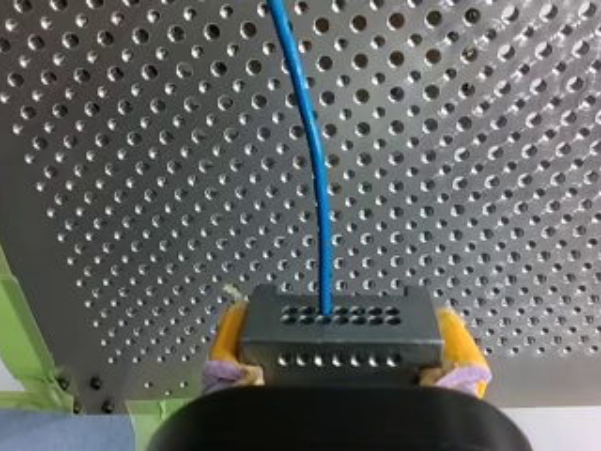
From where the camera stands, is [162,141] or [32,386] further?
[32,386]

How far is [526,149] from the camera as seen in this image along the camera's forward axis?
34.4 centimetres

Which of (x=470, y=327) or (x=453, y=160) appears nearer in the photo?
(x=453, y=160)

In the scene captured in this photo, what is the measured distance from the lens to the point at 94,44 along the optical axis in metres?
0.327

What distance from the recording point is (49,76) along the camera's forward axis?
1.125ft

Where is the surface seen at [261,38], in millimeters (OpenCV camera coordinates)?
(-21, -103, 317)

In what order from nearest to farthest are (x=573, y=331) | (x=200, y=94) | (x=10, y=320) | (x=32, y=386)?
(x=200, y=94) → (x=573, y=331) → (x=10, y=320) → (x=32, y=386)

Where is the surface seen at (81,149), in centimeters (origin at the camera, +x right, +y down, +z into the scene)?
(-13.6, -4.7, 36.4)

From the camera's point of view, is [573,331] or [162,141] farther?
[573,331]

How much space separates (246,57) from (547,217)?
0.705ft

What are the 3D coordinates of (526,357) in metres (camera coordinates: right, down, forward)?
(0.178, 0.104, 0.434)

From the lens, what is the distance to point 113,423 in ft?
1.913

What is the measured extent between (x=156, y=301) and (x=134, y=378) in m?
0.092

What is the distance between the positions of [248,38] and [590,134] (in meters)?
0.207

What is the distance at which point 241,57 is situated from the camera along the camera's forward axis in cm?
32.3

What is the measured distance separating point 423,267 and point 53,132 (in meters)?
0.255

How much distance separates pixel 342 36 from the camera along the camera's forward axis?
312mm

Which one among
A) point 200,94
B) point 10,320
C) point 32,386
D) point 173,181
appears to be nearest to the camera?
point 200,94

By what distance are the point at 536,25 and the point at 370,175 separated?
0.125 meters

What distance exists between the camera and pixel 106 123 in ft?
1.158

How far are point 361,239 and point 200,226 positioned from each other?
0.110m

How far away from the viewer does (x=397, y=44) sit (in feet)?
1.023

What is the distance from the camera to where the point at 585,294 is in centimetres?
39.5
